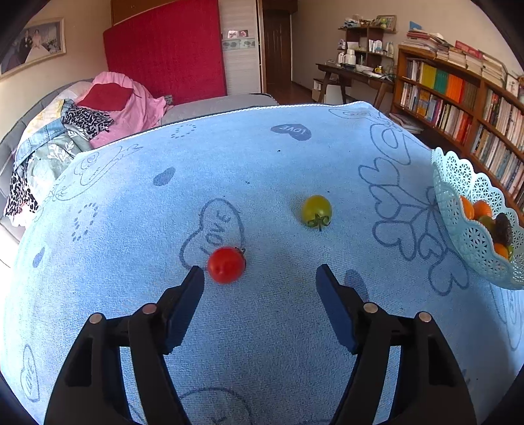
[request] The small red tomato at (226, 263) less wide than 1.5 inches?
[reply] Yes.
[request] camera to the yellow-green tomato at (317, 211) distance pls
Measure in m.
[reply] Roughly 0.163 metres.
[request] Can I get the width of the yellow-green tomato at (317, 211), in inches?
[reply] Close to 1.0 inches.
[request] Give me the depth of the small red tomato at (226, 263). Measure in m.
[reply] About 0.135 metres from the camera.
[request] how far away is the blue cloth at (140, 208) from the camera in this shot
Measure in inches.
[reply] Close to 8.0 inches.
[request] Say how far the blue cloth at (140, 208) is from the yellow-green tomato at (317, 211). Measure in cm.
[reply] Close to 18.8 centimetres.
